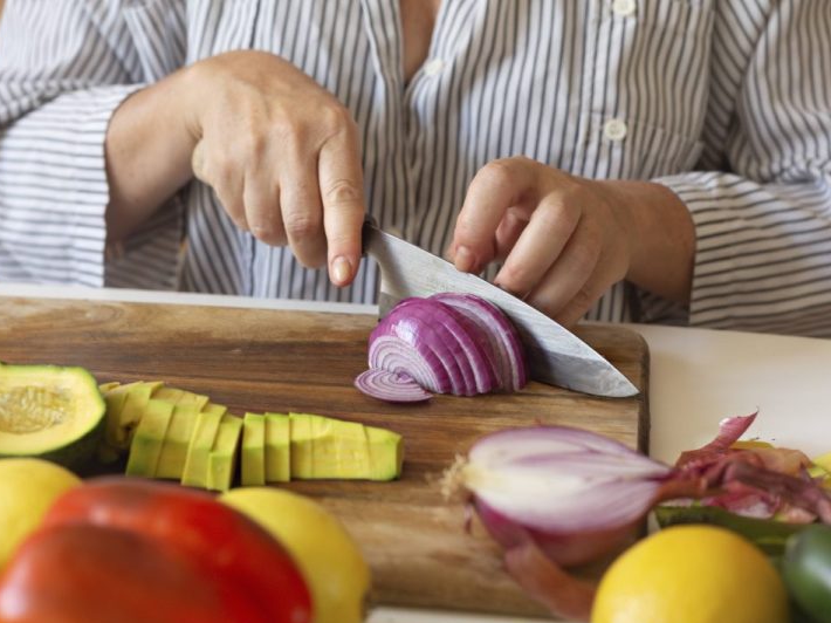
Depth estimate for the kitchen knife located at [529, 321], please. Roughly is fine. about 97 cm
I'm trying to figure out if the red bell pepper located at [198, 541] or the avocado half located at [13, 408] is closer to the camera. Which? the red bell pepper
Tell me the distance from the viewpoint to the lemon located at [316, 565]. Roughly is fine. about 68 cm
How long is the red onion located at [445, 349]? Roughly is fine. about 9 cm
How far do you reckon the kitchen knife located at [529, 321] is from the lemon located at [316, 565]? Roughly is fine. about 33 cm
